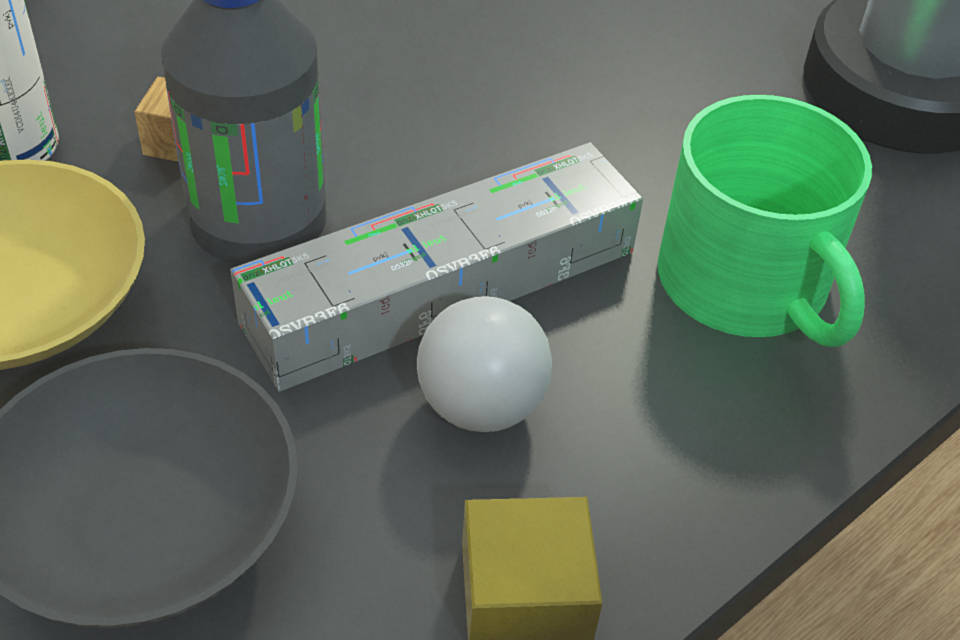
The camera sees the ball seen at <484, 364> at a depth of 51.0 cm.
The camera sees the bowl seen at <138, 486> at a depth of 51.8 cm.
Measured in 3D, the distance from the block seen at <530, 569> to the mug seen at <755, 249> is 17.9 cm.
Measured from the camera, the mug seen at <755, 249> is 55.3 cm away.
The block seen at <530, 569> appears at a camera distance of 46.8 cm.
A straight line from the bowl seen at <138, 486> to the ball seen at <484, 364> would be 14.9 cm long.
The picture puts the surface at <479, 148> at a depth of 67.2 cm.
